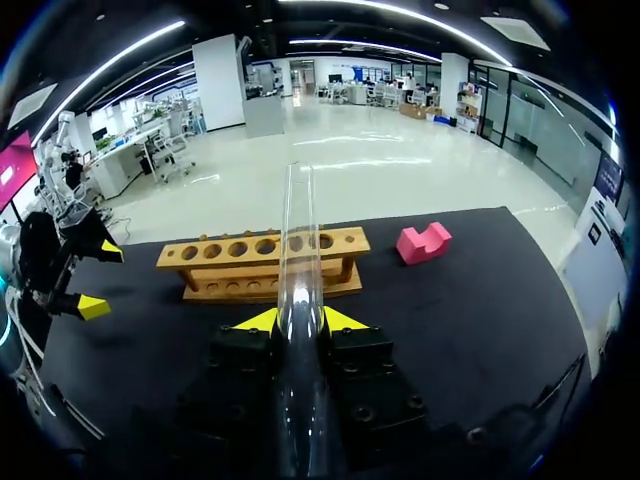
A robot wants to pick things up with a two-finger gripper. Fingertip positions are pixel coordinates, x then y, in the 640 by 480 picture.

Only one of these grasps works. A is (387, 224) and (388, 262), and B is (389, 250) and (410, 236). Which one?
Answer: B

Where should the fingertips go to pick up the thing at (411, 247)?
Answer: [[393, 237], [431, 265]]

